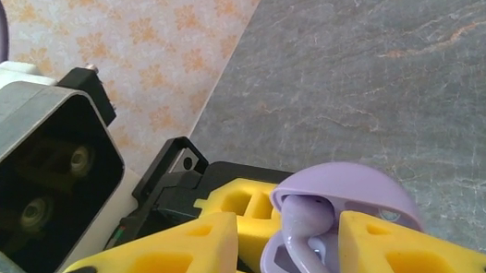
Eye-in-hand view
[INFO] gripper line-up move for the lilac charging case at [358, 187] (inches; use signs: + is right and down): [0.8, -0.1]
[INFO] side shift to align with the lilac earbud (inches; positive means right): 0.2
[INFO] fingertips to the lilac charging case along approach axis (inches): 0.4
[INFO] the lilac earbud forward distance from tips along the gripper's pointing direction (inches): 0.5
